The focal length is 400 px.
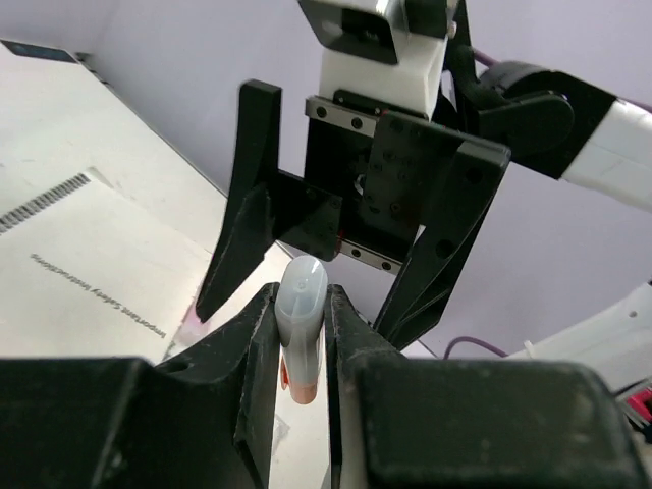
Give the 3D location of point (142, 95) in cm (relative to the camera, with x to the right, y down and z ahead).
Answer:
(-31.9, -27.7, 71.7)

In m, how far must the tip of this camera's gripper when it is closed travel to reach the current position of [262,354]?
0.066

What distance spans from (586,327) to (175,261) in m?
0.436

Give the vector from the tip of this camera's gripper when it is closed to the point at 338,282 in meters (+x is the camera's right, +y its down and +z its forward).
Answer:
(0.042, 0.045, 0.574)

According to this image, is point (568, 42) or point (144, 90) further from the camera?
point (144, 90)

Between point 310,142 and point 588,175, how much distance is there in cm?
19.0

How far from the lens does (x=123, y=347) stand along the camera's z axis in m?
0.344

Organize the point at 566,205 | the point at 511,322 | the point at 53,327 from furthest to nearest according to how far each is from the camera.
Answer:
the point at 511,322
the point at 566,205
the point at 53,327

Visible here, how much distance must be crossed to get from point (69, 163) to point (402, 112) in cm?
44.6

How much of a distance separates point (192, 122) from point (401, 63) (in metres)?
0.607

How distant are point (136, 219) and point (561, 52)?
1.908ft

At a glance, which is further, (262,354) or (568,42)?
(568,42)

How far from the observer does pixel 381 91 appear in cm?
19.0

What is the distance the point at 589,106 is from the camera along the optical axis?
0.782ft

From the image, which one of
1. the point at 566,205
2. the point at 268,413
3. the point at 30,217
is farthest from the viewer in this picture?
the point at 566,205

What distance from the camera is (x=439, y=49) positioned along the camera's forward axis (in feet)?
0.583

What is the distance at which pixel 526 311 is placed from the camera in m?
0.665

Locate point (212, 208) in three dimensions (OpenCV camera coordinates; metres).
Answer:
(-0.162, -0.061, 0.613)

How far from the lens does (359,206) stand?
230 millimetres

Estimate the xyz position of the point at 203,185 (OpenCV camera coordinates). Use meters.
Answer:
(-0.184, -0.100, 0.639)

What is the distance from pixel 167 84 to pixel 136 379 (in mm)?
772

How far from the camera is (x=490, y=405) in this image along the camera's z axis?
1.25 inches

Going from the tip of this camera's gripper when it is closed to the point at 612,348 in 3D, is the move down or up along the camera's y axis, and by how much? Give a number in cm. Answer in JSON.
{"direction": "down", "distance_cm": 7.2}

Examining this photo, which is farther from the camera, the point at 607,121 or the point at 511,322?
the point at 511,322

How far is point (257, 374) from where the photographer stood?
2.73 inches

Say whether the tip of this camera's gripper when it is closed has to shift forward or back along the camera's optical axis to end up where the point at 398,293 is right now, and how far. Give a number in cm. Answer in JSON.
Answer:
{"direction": "forward", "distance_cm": 3.0}

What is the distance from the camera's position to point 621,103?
24.3 cm
